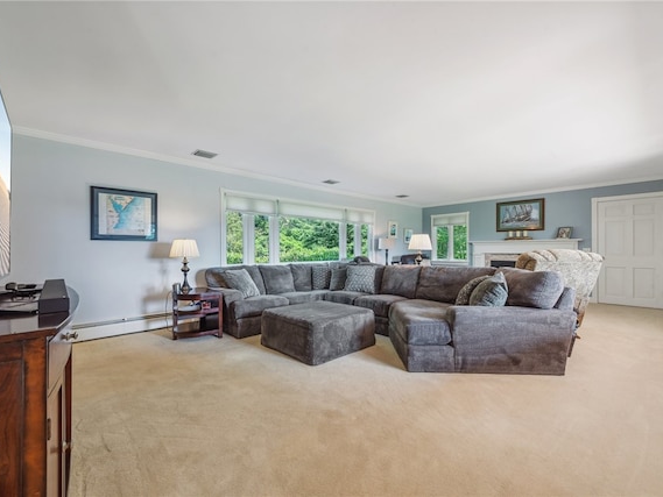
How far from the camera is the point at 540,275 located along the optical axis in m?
2.84

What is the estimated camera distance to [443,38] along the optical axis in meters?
1.93

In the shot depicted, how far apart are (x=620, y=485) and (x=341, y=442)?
4.19 feet

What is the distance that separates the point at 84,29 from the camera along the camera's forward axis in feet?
5.99

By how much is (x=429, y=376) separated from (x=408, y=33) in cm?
248

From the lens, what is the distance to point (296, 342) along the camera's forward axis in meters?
2.98

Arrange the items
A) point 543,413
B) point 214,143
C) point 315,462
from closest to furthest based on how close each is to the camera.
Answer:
point 315,462 < point 543,413 < point 214,143

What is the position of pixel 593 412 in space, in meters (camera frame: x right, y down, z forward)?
(1.69, 1.06, 2.06)

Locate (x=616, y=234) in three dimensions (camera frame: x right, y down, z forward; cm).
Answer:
(530, -26, 595)

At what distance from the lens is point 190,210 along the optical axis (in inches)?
176

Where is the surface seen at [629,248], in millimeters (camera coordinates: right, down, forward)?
(5414, 0, 5819)

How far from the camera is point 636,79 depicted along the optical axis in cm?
240

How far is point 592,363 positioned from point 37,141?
235 inches

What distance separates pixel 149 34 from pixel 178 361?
261cm

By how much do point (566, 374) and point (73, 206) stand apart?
5206 millimetres

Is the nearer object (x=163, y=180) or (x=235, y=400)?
(x=235, y=400)

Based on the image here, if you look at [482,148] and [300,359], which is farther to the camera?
[482,148]

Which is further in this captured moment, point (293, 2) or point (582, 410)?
point (582, 410)

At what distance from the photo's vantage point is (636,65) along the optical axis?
2.22 meters

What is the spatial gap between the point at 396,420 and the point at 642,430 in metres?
1.42

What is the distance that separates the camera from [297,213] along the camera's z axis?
5.87 metres

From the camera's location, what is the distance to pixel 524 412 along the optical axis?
2.06 meters

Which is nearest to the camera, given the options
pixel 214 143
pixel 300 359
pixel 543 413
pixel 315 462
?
pixel 315 462
